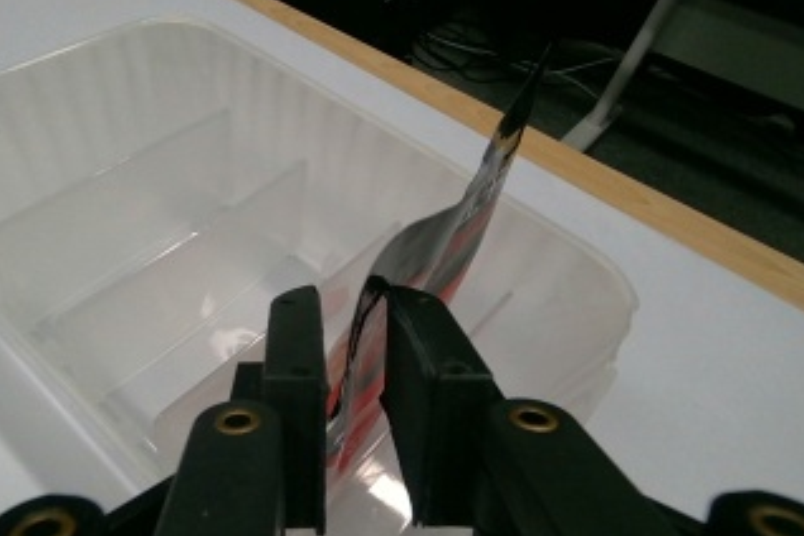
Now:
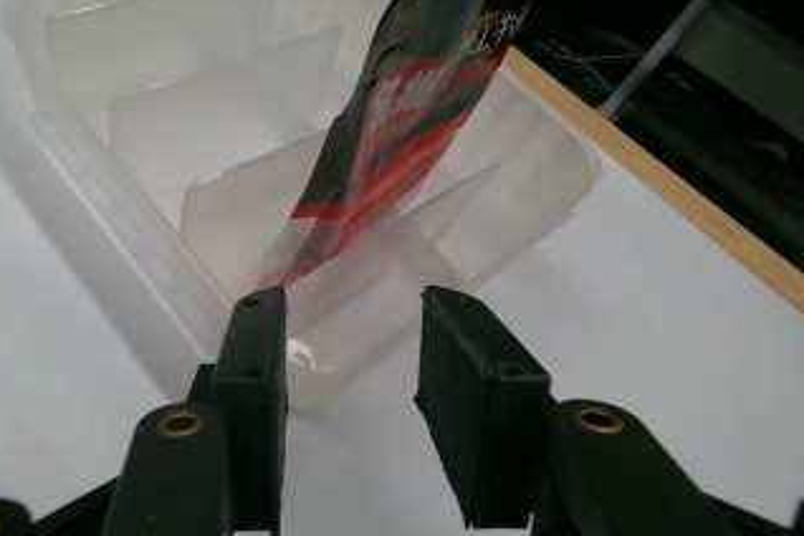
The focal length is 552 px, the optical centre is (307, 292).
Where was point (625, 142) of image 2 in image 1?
[634, 187]
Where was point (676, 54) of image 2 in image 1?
[654, 51]
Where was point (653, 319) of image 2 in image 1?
[721, 404]
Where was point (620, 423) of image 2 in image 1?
on the gripper
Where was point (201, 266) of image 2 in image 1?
hidden
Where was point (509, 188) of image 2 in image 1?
[528, 312]
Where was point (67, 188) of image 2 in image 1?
[38, 395]
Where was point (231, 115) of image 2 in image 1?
[203, 279]
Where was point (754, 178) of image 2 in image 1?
[764, 154]
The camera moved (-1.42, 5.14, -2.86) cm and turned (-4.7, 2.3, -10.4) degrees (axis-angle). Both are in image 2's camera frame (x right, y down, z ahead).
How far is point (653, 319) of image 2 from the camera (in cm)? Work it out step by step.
In image 1: (721, 404)
Lens distortion: small
Corrected for the turn = (721, 404) rotated by (4.7, -2.3, 10.4) degrees = (659, 423)
Shift in y = 423 - 319 = 104 px
Pixels from centre = 423 - 292 = 131 px
Depth = (focal length * move down - pixels from centre * move ahead) / shift = (552 * 5.14 - 131 * (-2.86)) / 104 = (2837.28 - (-374.66)) / 104 = 3211.94 / 104 = 30.9 cm
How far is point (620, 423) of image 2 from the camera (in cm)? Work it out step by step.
In image 1: it moves with the camera, so can't triangulate
Depth by eye: about 6.8 cm
